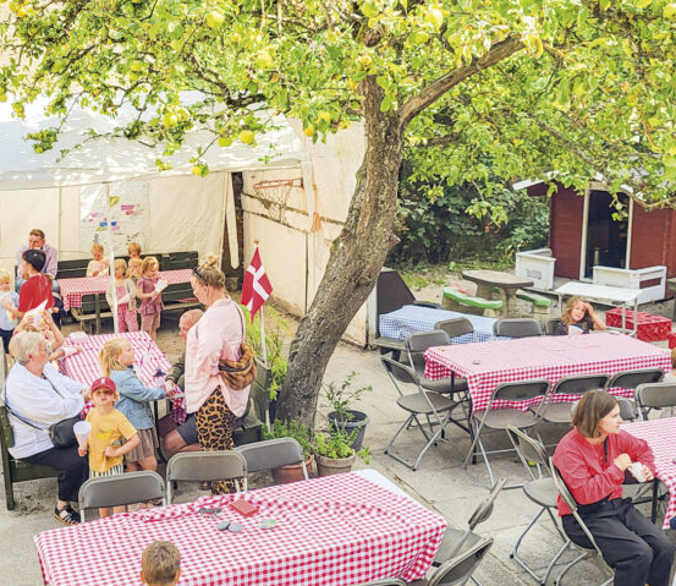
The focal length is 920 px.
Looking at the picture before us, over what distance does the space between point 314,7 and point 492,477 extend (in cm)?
414

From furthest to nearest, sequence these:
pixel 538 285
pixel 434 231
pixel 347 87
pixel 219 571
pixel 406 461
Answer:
1. pixel 434 231
2. pixel 538 285
3. pixel 406 461
4. pixel 347 87
5. pixel 219 571

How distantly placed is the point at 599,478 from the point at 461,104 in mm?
5758

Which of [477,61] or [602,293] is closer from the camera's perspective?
[477,61]

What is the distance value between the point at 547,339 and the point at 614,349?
659mm

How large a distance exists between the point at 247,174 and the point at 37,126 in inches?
186

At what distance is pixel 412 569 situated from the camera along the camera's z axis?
536 centimetres

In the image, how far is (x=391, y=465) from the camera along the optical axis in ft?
27.4

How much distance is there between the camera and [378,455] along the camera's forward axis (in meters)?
8.59

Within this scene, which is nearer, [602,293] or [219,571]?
[219,571]

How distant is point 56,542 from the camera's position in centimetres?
507

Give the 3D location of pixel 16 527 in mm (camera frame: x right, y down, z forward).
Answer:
(-2477, 1808, 7030)

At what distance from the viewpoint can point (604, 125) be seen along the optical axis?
8788 mm

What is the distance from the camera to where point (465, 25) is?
5756 millimetres

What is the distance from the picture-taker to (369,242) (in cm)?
790

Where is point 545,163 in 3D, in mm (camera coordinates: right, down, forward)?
(2466, -1539, 11006)

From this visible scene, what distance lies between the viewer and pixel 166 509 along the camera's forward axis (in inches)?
216

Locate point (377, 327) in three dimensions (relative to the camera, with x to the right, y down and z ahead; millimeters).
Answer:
(506, 445, 11968)

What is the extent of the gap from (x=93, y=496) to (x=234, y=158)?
17.1 feet

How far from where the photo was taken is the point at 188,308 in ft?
44.4

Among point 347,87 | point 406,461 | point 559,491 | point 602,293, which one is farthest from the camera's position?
point 602,293

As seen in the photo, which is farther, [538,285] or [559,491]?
[538,285]

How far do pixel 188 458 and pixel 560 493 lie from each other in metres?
2.46
